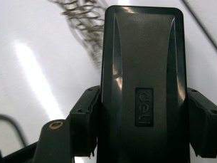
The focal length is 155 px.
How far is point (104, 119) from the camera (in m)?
0.08
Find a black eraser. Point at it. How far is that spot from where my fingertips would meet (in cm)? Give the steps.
Where the fingertips would meet: pixel (136, 94), depth ≈ 11.2 cm
Black eraser: pixel (143, 88), depth ≈ 7.8 cm
Ahead = object depth − fingertip depth = 7.8 − 11.2 = -3.4 cm
Right of the fingertips ≈ 0.1 cm
Down from the fingertips ≈ -0.5 cm
Total distance = √(ahead² + right² + down²) = √((-3.4)² + 0.1² + (-0.5)²) = 3.4 cm
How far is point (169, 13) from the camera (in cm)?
8.5
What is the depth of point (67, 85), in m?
0.12
